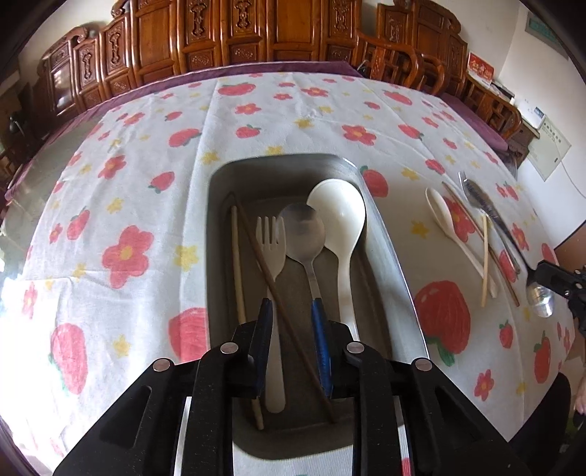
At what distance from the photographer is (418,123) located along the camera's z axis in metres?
0.35

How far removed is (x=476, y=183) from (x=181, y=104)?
57.2 cm

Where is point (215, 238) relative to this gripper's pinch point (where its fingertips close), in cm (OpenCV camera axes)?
(-5.6, -4.3, 2.7)

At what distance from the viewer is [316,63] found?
2.670 ft

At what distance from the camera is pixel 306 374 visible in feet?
0.48

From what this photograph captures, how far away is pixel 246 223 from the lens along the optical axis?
0.20 metres

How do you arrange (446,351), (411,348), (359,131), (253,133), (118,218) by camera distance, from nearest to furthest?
(411,348)
(446,351)
(118,218)
(253,133)
(359,131)

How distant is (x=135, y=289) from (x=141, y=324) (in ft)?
0.11

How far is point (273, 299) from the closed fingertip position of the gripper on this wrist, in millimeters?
45

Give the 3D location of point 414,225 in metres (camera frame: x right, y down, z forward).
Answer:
(0.134, -0.027, 0.223)

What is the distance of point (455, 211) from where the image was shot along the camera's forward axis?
0.792 feet

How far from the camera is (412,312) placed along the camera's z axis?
0.12 metres

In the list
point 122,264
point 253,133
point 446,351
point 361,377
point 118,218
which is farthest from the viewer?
point 253,133

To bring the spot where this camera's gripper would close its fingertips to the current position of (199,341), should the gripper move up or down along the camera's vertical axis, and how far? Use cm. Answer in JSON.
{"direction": "down", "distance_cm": 3.8}

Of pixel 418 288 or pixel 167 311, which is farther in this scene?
pixel 418 288

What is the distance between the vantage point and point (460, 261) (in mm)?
204

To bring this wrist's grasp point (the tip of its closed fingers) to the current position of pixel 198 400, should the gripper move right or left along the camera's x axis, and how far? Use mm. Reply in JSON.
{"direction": "left", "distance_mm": 25}

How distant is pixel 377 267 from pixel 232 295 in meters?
0.12

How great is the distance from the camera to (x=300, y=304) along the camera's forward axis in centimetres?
17.2

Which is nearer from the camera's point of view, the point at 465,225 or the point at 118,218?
the point at 118,218

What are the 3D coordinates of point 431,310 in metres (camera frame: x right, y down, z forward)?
(0.130, 0.057, 0.176)

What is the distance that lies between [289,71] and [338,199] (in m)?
0.87

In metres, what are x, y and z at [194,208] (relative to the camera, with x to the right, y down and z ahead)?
(-0.101, -0.042, 0.215)

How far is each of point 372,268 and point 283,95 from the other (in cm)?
36.9

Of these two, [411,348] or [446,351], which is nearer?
[411,348]

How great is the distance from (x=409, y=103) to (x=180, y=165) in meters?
0.53

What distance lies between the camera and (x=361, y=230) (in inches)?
7.03
